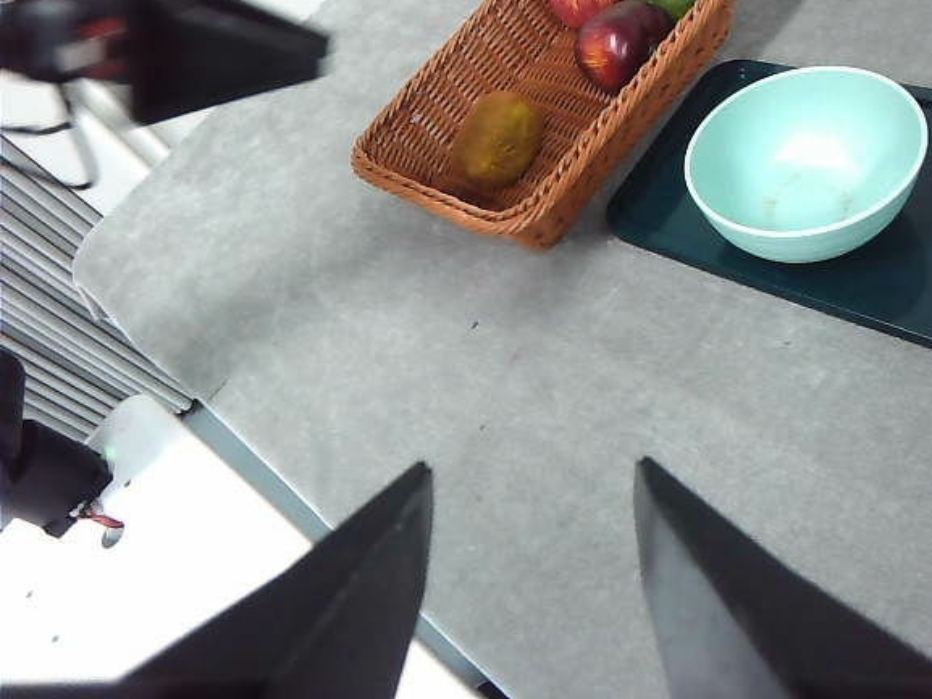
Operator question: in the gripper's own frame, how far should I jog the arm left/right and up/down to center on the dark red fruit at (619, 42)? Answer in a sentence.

It's 6.0 centimetres to the right and 6.2 centimetres up.

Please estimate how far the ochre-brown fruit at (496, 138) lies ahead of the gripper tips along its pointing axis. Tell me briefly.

Estimated 39.8 centimetres.

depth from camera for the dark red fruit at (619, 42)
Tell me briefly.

Maybe 48.8 centimetres.

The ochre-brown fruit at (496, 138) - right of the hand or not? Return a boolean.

false

